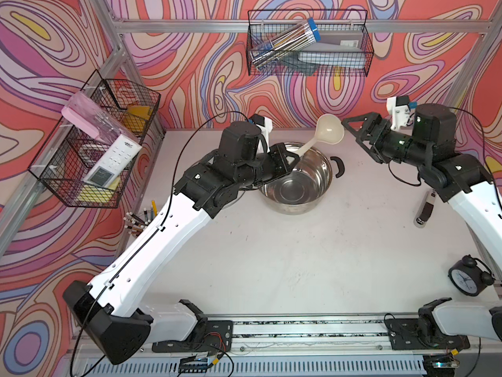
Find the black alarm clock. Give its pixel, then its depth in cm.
(458, 273), 81.3 cm
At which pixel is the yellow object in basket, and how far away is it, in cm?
(135, 116), 79.2 cm
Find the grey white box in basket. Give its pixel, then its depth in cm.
(343, 48), 90.0 cm
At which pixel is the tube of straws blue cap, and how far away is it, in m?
(306, 34), 0.789 m
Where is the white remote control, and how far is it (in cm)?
(119, 154), 69.3 cm
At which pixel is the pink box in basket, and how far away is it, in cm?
(80, 107), 75.2 cm
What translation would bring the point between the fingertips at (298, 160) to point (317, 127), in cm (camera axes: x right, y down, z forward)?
6.1, -9.2, 14.2
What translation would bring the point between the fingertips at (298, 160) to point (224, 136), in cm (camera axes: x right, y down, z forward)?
-13.5, -4.3, -19.2
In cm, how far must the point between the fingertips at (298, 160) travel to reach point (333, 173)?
29.5
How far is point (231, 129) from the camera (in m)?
0.491
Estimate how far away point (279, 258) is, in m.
0.886
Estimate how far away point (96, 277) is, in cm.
40.6
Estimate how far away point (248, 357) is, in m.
0.723
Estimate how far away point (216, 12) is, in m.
0.905
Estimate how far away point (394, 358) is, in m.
0.726
